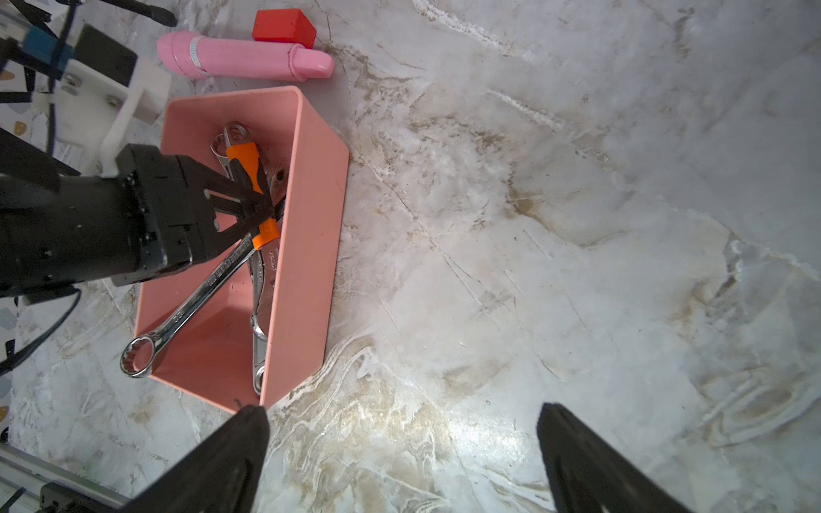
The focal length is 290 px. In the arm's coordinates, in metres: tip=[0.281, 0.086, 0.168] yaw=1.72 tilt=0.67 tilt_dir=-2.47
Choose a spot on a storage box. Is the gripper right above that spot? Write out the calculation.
Storage box: pixel (310, 276)
Spot straight below the gripper: (474, 340)
Error right in the picture: about -0.129 m
Error up in the picture: about 0.048 m
Picture right, in the arm's axes = (cos(yaw), sin(yaw)) = (cos(1.72), sin(1.72)) = (-0.149, 0.989)
Picture up, in the arm's axes = (-sin(yaw), cos(yaw)) = (-0.989, -0.149)
Move = error right * picture right + error up * picture up = -0.129 * (-0.149, 0.989) + 0.048 * (-0.989, -0.149) = (-0.028, -0.135) m
Goal = tip + move = (0.281, 0.086) + (-0.028, -0.135) = (0.253, -0.049) m
Length of the move = sqrt((-0.028)^2 + (-0.135)^2) = 0.138 m
Lined up (within 0.02 m)? 0.138 >= 0.02, so no
